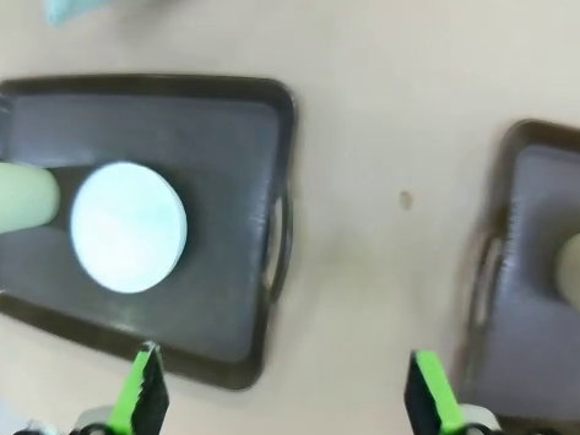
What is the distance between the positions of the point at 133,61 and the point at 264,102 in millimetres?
170

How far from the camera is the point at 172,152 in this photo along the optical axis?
440mm

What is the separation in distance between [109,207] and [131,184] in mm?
36

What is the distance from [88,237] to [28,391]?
0.926 ft

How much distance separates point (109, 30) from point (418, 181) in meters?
0.382

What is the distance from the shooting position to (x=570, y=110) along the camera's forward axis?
32.3 centimetres

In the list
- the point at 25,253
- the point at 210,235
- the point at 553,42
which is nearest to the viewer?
the point at 553,42

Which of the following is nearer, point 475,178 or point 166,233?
point 475,178

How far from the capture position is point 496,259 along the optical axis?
35.2cm

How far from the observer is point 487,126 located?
1.143 ft

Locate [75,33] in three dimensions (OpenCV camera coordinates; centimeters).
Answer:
(-26.3, -23.3, 48.0)

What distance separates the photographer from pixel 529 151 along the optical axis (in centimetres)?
33.8

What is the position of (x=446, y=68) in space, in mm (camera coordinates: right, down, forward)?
(136, -129, 356)

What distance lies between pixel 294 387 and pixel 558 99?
0.361 meters

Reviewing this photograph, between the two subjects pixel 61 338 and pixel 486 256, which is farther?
pixel 61 338

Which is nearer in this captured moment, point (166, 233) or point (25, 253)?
point (166, 233)

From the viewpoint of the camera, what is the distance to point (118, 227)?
1.453ft

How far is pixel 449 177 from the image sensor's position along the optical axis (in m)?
0.362

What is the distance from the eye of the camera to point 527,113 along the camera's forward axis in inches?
13.23

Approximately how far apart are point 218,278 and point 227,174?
10.2 cm

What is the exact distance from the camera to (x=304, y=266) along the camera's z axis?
1.334 ft

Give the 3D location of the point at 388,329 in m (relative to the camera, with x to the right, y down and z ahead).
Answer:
(0.089, 0.099, 0.385)

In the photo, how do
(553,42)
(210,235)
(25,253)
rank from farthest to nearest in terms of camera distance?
(25,253) > (210,235) > (553,42)
